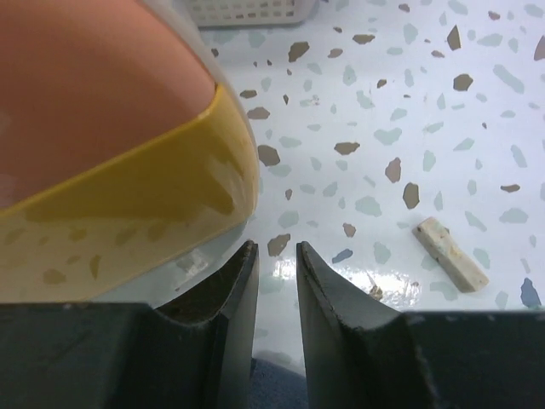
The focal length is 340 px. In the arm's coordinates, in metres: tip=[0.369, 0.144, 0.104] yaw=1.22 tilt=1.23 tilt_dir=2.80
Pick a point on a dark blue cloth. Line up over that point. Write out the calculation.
Dark blue cloth: at (277, 388)
Going straight down, the gripper lands at: (283, 280)
Gap right in the image: about -0.003 m
Gap up in the image: about -0.066 m
Image right, in the arm's axes = (cos(yaw), sin(yaw)) = (cos(1.22), sin(1.22)) = (0.344, 0.939)
Image up, in the arm's axes = (-sin(yaw), cos(yaw)) = (-0.939, 0.344)
Move = gap right * image right + gap up * image up = -0.003 * (0.344, 0.939) + (-0.066) * (-0.939, 0.344) = (0.061, -0.026) m
Goal = tip + move = (0.369, 0.144) + (0.061, -0.026) = (0.430, 0.118) m
Distance to move = sqrt(0.061^2 + (-0.026)^2) = 0.066 m
Lined up before moving (within 0.02 m)? 0.066 >= 0.02, so no
